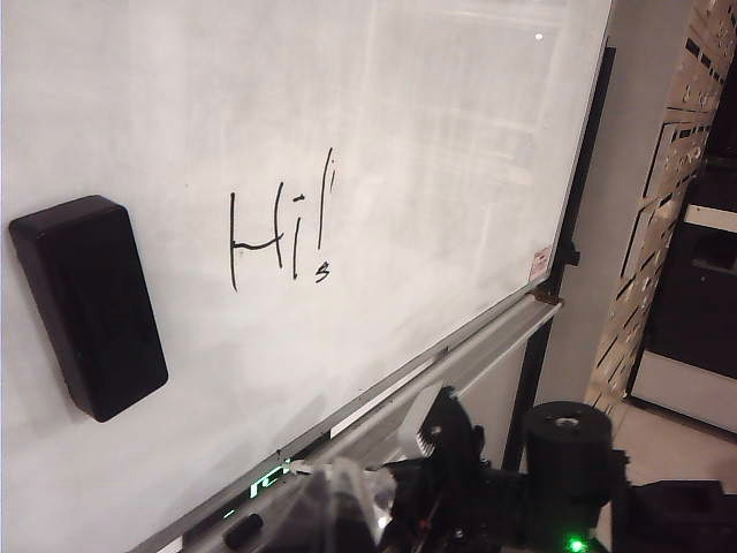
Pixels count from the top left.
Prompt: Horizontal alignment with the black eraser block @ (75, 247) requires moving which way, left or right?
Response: left

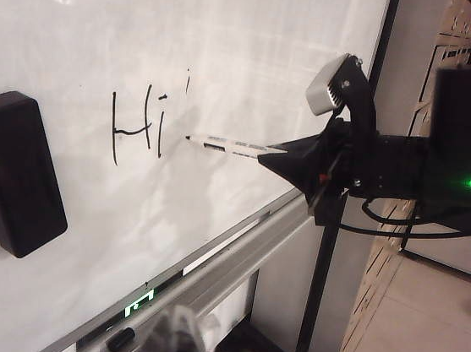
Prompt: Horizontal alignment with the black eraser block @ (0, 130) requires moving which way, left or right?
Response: left

